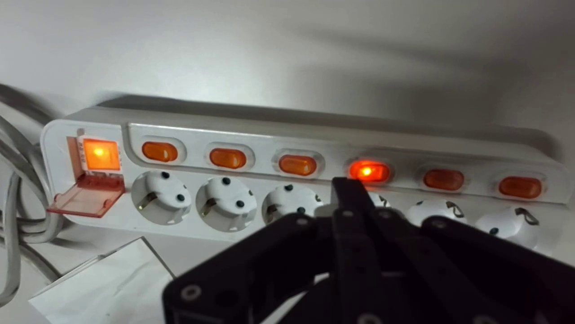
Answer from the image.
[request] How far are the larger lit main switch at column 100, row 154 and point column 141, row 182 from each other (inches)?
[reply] approx. 1.1 inches
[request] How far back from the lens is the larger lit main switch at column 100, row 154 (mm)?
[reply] approx. 205 millimetres
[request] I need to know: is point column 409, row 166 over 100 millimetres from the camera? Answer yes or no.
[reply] yes
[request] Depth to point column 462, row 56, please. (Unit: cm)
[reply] approx. 19.6 centimetres
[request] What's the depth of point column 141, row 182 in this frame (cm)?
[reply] approx. 21.5 centimetres
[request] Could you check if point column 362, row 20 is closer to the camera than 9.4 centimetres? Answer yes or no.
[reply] no
